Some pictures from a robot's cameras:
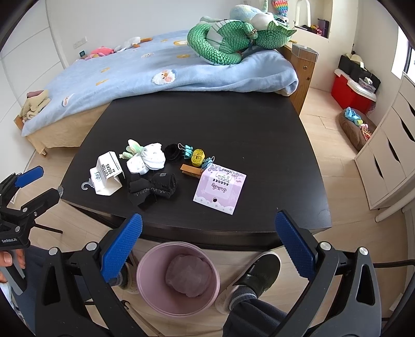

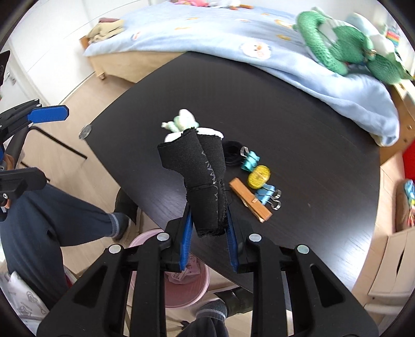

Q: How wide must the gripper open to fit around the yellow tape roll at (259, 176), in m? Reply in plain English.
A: The real width of the yellow tape roll at (259, 176) is roughly 0.02 metres.
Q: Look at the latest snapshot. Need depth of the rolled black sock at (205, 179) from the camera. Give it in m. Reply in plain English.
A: Relative to the camera, the rolled black sock at (205, 179) sits at a depth of 0.10 metres.
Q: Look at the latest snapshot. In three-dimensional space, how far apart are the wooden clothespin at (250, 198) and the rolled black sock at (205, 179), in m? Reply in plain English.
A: Taking depth into account, the wooden clothespin at (250, 198) and the rolled black sock at (205, 179) are 0.10 metres apart.
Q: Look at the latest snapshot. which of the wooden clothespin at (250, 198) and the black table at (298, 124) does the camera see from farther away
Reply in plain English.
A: Of the wooden clothespin at (250, 198) and the black table at (298, 124), the one farther from the camera is the black table.
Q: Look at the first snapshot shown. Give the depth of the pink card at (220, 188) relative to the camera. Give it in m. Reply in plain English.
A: Relative to the camera, the pink card at (220, 188) sits at a depth of 0.23 metres.
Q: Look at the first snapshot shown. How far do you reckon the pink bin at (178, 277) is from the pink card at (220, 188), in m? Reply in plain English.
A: Taking depth into account, the pink bin at (178, 277) and the pink card at (220, 188) are 0.42 metres apart.
